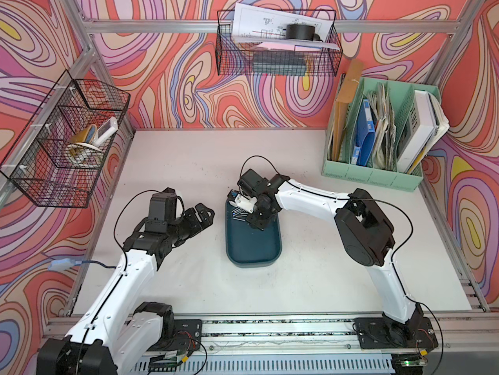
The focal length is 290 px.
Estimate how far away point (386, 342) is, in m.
0.732
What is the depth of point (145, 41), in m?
0.967
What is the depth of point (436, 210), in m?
1.027
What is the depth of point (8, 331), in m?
0.647
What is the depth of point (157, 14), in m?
0.903
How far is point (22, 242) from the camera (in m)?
0.694
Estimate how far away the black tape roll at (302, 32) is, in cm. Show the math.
Opposite edges: (285, 30), (318, 33)
Physical span ≈ 9.6 cm
Span in pixels = √((318 - 285)² + (33 - 30)²) = 33 px
Depth = focal length × physical span / span in pixels = 290 × 9.6 / 33 = 84.4 cm
